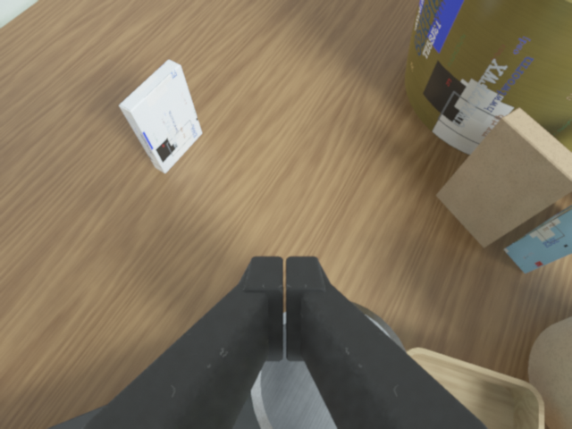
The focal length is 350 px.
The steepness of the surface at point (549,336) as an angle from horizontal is 84°.
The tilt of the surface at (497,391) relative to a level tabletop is 0°.
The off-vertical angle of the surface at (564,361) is 4°.
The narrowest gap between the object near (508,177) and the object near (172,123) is 22.2cm.
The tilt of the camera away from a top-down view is 25°.
